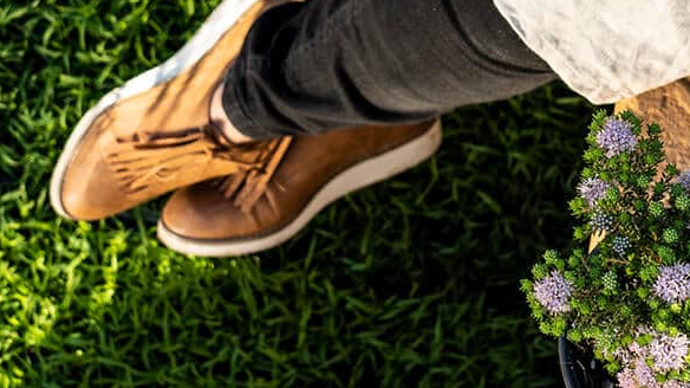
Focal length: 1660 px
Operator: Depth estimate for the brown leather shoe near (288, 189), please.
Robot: Around 52.2in
